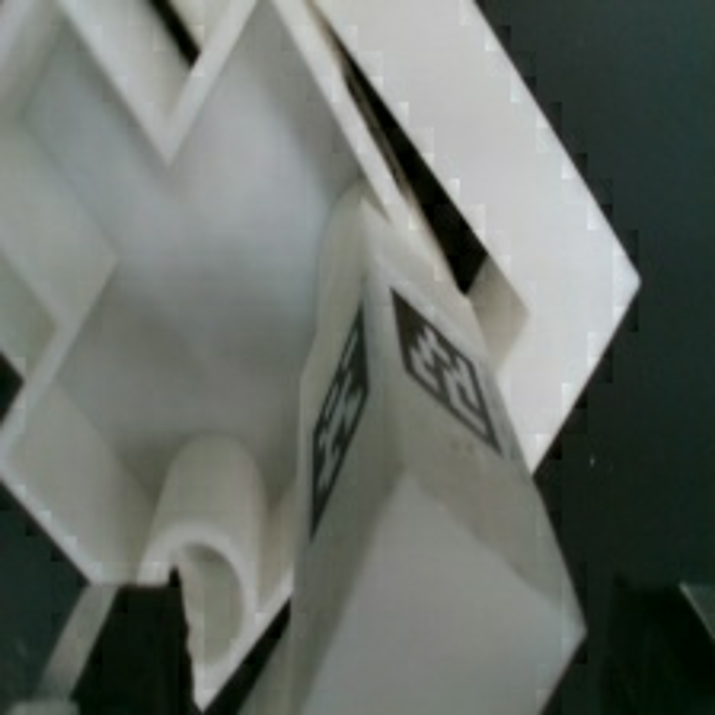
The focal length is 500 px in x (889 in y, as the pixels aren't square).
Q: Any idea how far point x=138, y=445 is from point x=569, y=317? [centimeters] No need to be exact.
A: Straight-line distance, point x=138, y=445 to point x=569, y=317: 13 centimeters.
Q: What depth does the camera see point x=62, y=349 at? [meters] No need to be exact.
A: From the viewpoint of this photo, point x=62, y=349 is 0.12 meters away.
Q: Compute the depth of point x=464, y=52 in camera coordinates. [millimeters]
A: From the viewpoint of this photo, point x=464, y=52 is 108 millimeters away.
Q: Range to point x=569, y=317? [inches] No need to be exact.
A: In this image, the depth of point x=569, y=317 is roughly 5 inches.
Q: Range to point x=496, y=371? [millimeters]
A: The camera sees point x=496, y=371 at a depth of 129 millimeters.
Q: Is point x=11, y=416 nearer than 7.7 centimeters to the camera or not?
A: No.
